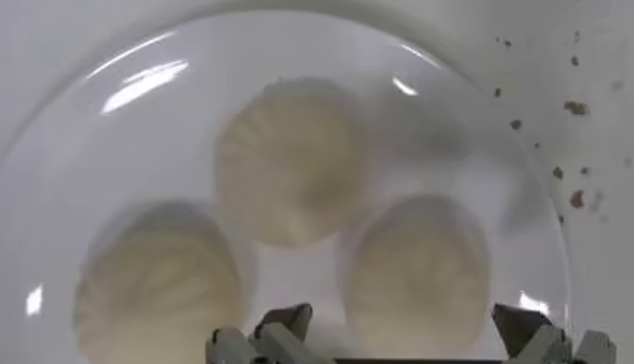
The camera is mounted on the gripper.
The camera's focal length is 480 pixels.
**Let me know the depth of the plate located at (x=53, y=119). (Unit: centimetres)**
26.6 cm

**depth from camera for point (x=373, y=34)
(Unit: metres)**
0.256 m

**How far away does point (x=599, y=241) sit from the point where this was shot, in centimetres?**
26.8 cm

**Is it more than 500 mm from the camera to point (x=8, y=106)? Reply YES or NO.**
NO

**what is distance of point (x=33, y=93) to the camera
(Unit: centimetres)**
27.9 cm

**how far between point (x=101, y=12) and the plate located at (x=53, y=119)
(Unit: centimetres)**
6.4 cm

